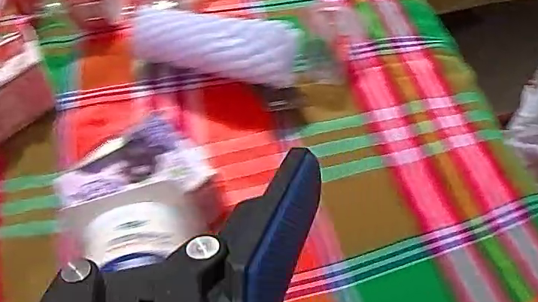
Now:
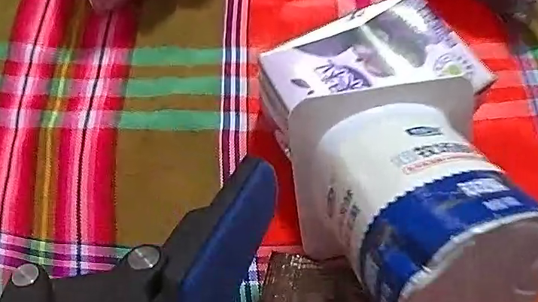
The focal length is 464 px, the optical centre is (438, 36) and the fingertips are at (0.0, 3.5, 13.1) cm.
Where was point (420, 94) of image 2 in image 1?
[145, 195]
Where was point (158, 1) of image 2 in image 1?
[19, 140]
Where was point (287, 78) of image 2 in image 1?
[68, 194]
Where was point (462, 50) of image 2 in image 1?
[186, 154]
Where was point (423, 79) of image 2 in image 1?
[146, 184]
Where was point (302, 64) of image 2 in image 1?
[78, 183]
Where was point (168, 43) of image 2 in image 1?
[25, 172]
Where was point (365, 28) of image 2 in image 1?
[126, 147]
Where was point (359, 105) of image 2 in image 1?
[103, 208]
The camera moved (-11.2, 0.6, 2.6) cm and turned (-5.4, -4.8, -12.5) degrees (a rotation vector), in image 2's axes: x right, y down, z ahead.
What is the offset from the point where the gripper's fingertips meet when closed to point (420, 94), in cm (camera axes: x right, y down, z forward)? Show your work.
Match in image 1: (145, 195)
Lens distortion: too large to triangulate
Depth ≈ 14.6 cm
Right of the camera = (x − centre x) × depth / focal length = (420 − 438) × 14.6 / 464 = -0.6 cm
Down from the camera = (y − centre y) × depth / focal length = (94 − 36) × 14.6 / 464 = 1.8 cm
Offset = (right, down, depth) − fingertips = (-0.6, 1.8, 14.6) − (0.0, 3.5, 13.1) = (-0.6, -1.7, 1.5) cm
Between the fingers? no
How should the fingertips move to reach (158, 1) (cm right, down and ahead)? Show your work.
Match in image 1: (19, 140)
Lens distortion: too large to triangulate
Depth ≈ 17.8 cm
Right of the camera ≈ -12.4 cm
Down from the camera ≈ -1.6 cm
Offset = (right, down, depth) − fingertips = (-12.4, -1.6, 17.8) − (0.0, 3.5, 13.1) = (-12.4, -5.1, 4.7) cm
Between the fingers? no
